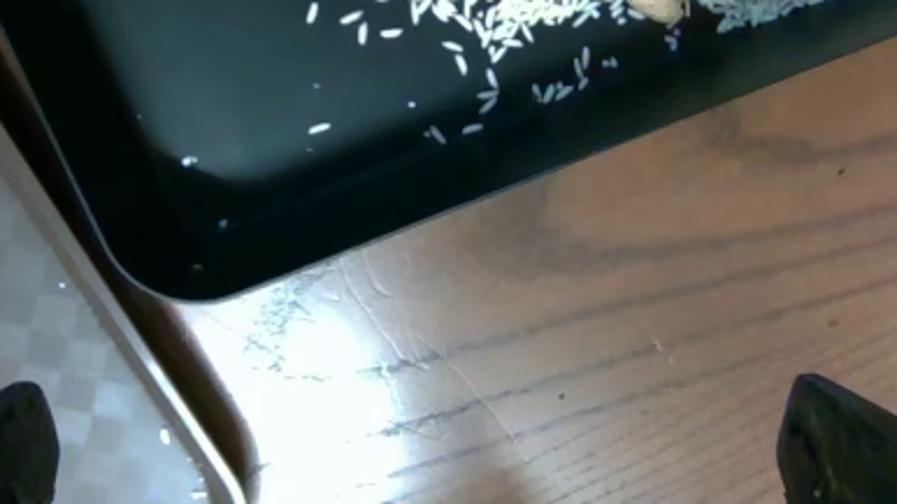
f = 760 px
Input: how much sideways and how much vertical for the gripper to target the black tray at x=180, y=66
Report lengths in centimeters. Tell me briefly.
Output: About 6.8 cm left and 0.5 cm up.
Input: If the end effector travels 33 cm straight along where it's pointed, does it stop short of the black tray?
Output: no
